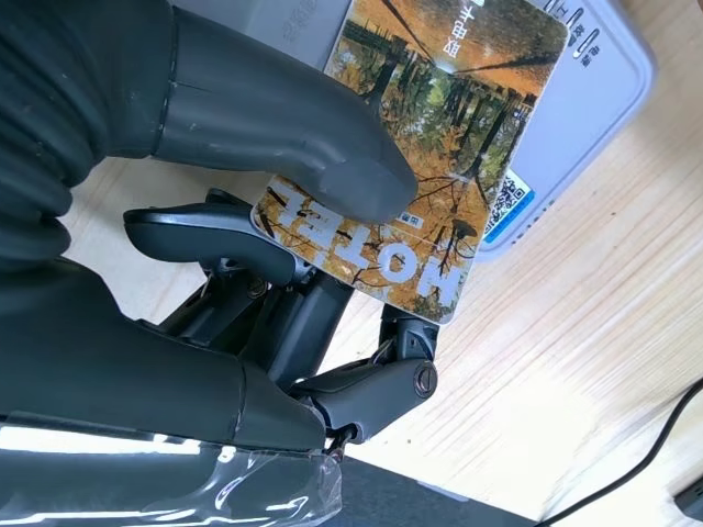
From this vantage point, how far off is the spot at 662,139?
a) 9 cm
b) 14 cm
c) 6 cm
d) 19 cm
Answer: d
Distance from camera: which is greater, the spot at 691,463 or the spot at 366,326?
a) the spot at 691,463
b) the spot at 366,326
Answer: a
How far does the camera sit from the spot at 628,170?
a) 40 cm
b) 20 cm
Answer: b
